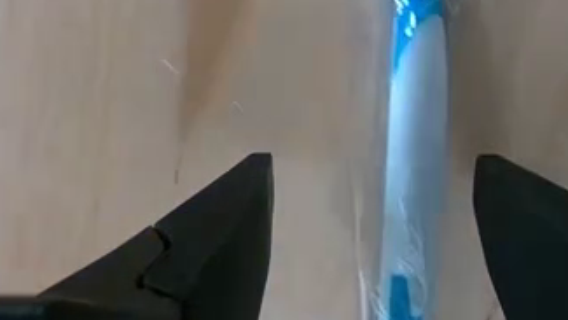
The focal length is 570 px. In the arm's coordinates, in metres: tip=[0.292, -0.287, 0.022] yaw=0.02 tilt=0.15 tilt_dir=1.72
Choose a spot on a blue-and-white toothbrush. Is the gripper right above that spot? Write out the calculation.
Blue-and-white toothbrush: pixel (415, 116)
Going straight down, the gripper lands at: (365, 168)
Gap right in the image: about 0.009 m
Gap up in the image: about 0.014 m
Image right, in the arm's axes = (cos(yaw), sin(yaw)) = (cos(0.02), sin(0.02)) = (1.000, 0.020)
Image up, in the arm's axes = (-sin(yaw), cos(yaw)) = (-0.020, 1.000)
Move = gap right * image right + gap up * image up = 0.009 * (1.000, 0.020) + 0.014 * (-0.020, 1.000) = (0.009, 0.014) m
New position = tip + move = (0.292, -0.287) + (0.009, 0.014) = (0.301, -0.273) m
Distance to move = sqrt(0.009^2 + 0.014^2) = 0.017 m
Lined up (within 0.02 m)? 0.017 < 0.02, so yes
